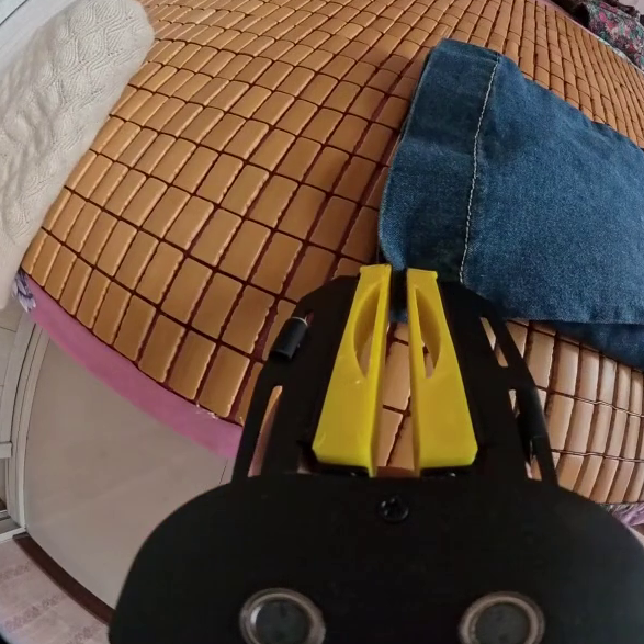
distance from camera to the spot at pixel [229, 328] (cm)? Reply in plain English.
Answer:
The distance between the lens and the spot at pixel [229, 328] is 20.5cm.
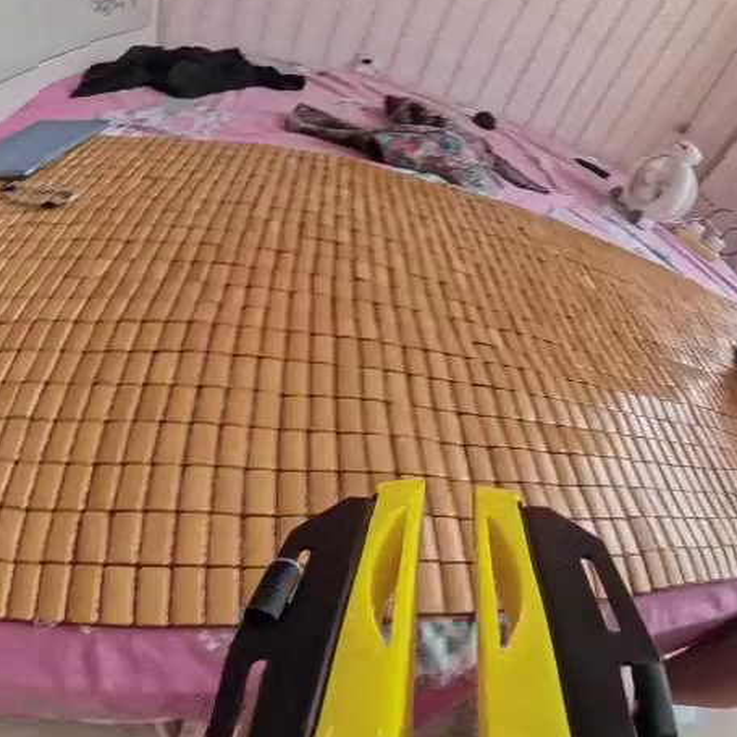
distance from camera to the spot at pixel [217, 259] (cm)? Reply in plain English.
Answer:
The distance between the lens and the spot at pixel [217, 259] is 56.8cm.
